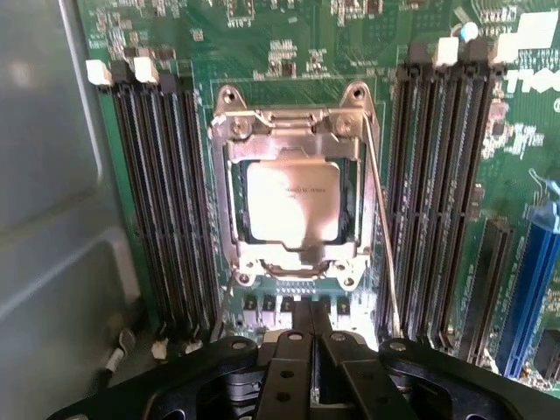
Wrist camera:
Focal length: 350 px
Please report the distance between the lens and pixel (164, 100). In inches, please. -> 5.9
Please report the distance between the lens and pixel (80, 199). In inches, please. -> 6.0
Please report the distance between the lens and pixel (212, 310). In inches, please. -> 7.8
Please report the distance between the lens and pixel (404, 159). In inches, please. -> 5.9
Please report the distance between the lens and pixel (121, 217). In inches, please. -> 7.1
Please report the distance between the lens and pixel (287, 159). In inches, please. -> 6.0
